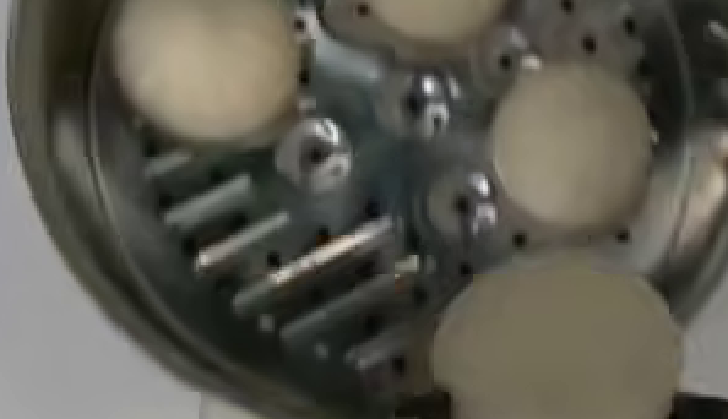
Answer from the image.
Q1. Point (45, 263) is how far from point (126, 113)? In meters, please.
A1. 0.174 meters.

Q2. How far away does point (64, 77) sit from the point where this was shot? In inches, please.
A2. 13.8 inches.

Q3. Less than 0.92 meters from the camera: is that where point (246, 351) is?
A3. Yes.

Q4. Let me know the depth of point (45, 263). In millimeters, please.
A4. 518 millimeters.

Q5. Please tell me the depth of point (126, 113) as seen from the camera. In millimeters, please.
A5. 383 millimeters.

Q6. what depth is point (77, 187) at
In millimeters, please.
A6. 351 millimeters.

